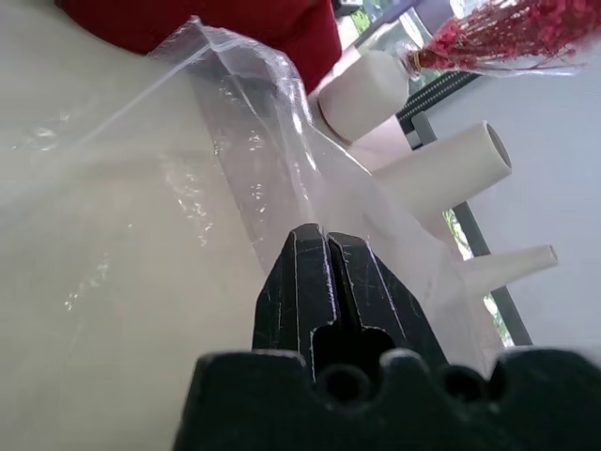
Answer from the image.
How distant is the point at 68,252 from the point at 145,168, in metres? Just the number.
0.064

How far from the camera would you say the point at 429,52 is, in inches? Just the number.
12.6

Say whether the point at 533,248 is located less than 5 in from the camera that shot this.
no

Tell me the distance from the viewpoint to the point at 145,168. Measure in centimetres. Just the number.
20.8

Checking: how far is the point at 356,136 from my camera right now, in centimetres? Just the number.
36.8

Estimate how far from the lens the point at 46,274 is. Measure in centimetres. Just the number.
15.5

